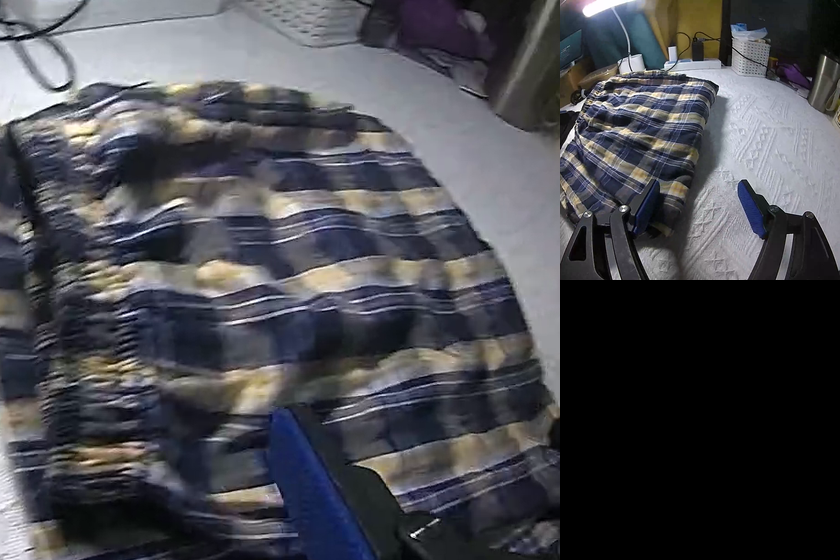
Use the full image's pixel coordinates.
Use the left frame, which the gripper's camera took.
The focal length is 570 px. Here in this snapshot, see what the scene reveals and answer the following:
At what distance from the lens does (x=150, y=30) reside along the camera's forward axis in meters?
0.386

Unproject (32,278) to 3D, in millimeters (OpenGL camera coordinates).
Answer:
(-88, 0, -189)

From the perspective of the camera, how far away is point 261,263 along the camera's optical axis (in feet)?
0.639

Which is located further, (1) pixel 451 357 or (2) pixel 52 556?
(1) pixel 451 357

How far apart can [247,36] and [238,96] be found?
236 mm

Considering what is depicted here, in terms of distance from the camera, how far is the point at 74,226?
161 mm

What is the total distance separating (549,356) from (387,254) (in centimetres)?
14.6

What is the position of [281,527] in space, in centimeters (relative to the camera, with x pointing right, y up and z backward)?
(0.4, -7.0, -15.2)

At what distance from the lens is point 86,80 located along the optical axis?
309 millimetres

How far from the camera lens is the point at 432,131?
0.443 meters

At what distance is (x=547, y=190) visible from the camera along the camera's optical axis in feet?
1.543

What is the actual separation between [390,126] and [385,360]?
259 millimetres

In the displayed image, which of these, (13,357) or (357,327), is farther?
(357,327)

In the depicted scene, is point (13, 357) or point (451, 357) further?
point (451, 357)

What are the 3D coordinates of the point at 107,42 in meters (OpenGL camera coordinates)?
(-0.111, 0.165, -0.351)

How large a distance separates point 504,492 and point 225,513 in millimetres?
120

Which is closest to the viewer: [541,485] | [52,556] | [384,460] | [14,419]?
[52,556]

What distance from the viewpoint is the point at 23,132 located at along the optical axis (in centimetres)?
19.1

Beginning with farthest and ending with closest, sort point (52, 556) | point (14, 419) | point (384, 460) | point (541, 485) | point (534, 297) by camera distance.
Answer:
point (534, 297) > point (541, 485) > point (384, 460) > point (14, 419) > point (52, 556)

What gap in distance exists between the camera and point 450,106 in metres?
0.500

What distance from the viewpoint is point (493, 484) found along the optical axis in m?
0.200

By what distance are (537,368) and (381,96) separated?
27.0cm

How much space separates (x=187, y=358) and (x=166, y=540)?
0.180 feet
